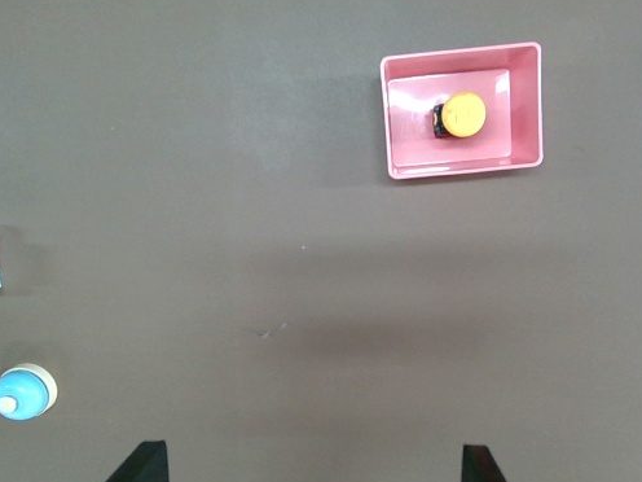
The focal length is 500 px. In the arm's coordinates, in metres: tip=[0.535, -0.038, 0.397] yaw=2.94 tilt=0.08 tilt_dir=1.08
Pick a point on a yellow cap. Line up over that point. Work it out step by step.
Yellow cap: pixel (462, 112)
Going straight down, the gripper lands at: (347, 260)
Gap right in the image ≈ 0.106 m
Gap up in the image ≈ 0.146 m
Image right, in the arm's axes = (cos(yaw), sin(yaw)) = (cos(2.94), sin(2.94)) = (-0.980, 0.200)
Image up, in the arm's axes = (-sin(yaw), cos(yaw)) = (-0.200, -0.980)
Move = gap right × image right + gap up × image up = 0.106 × (-0.980, 0.200) + 0.146 × (-0.200, -0.980) = (-0.133, -0.122) m
New position = tip + move = (0.535, -0.038) + (-0.133, -0.122) = (0.402, -0.160) m
Distance to move = √((-0.133)² + (-0.122)²) = 0.180 m
Lined up to begin with (within 0.02 m)? 0.180 ≥ 0.02, so no
